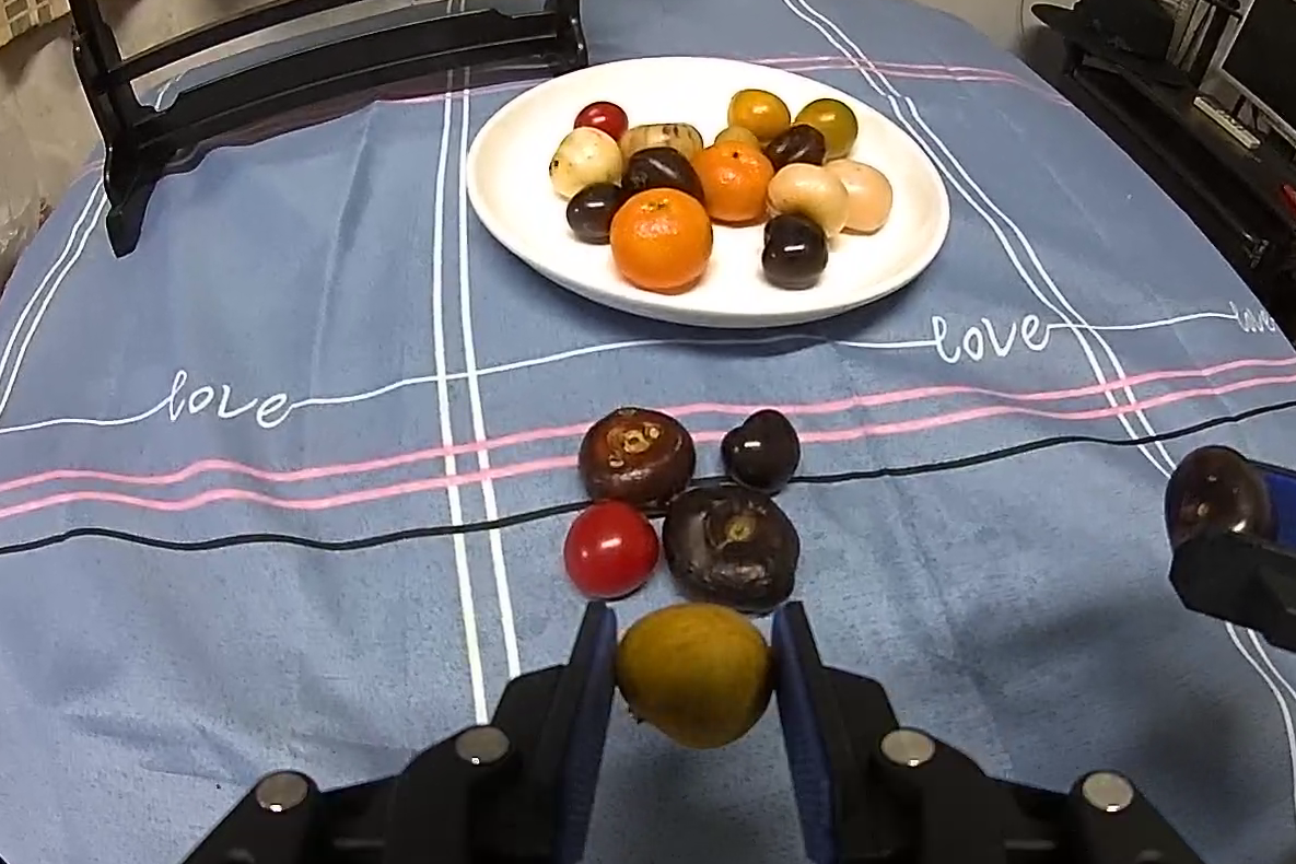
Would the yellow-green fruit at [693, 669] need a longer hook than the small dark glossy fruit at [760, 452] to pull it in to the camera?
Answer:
No
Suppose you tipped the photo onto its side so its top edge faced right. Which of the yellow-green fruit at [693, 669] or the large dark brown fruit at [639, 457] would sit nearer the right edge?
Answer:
The large dark brown fruit
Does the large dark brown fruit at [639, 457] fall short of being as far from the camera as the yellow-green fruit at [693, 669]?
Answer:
No
